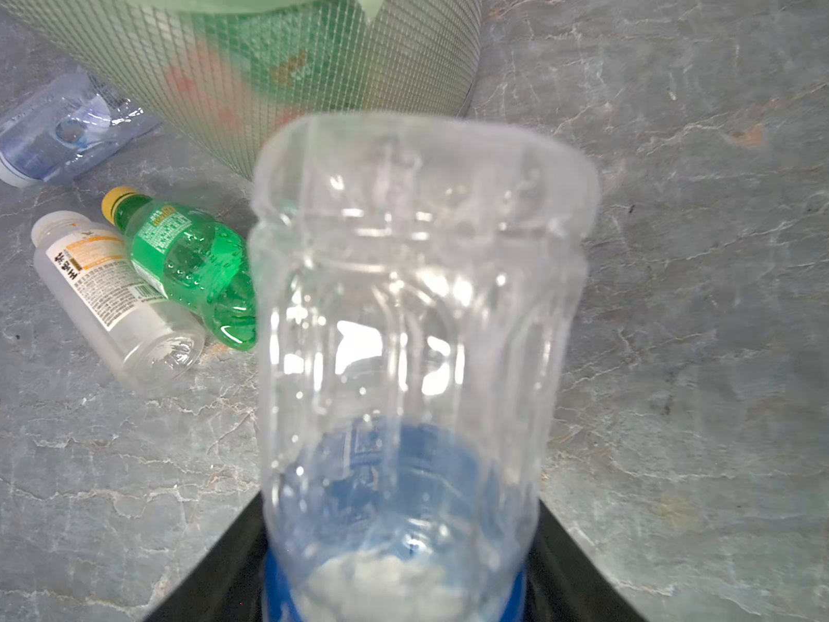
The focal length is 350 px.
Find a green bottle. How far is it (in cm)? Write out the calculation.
Location: (185, 251)
Endpoints: (161, 292), (218, 222)
Apparent size = sqrt((218 - 161)^2 + (292 - 222)^2) = 90 px
Physical size: about 5.6 cm
Depth = focal length * physical size / apparent size = 350 * 5.6 / 90 = 21.8 cm
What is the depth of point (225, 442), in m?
0.259
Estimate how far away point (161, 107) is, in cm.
15.0
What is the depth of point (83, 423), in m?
0.290
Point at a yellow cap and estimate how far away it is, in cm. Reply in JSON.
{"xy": [119, 193], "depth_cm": 26.0}
